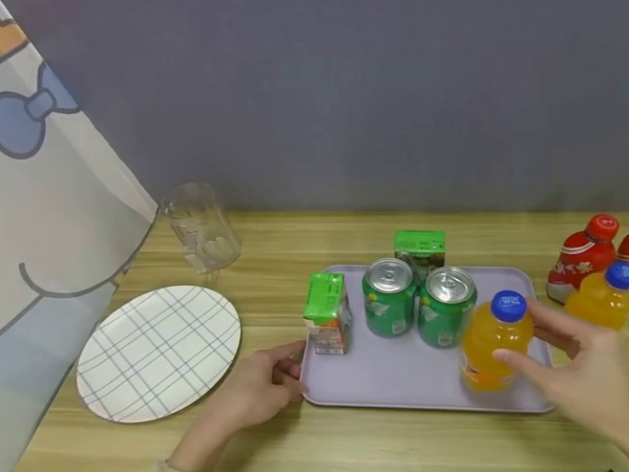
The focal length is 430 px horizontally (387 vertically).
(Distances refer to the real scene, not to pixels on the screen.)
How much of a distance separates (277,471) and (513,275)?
40.0 centimetres

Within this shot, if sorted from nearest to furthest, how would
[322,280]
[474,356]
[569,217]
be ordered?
1. [474,356]
2. [322,280]
3. [569,217]

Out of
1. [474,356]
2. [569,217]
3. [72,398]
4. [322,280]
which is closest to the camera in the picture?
[474,356]

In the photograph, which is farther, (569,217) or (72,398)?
(569,217)

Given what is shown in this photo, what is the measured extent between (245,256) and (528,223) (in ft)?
1.506

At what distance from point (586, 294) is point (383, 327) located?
23.9 centimetres

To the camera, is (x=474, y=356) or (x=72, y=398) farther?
(x=72, y=398)

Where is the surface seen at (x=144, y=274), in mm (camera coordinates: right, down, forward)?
(-252, 64, 695)

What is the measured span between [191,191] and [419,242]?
327 mm

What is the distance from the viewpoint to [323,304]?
19.08 inches

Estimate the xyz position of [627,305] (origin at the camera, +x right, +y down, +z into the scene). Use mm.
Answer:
(331, 83, 421)

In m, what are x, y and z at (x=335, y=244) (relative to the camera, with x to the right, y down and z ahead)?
(0.034, 0.015, 0.685)

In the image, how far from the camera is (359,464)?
1.529 feet

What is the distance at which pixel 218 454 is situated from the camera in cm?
42.5

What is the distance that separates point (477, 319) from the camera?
401 mm

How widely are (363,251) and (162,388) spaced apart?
1.083 ft

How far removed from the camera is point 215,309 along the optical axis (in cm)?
62.4

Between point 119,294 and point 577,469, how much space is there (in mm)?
624

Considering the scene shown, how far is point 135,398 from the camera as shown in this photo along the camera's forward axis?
55.6 centimetres

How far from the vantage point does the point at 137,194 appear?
719mm

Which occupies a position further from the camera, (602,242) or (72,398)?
(72,398)

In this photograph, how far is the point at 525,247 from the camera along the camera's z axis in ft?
2.062

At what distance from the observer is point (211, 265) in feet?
2.172
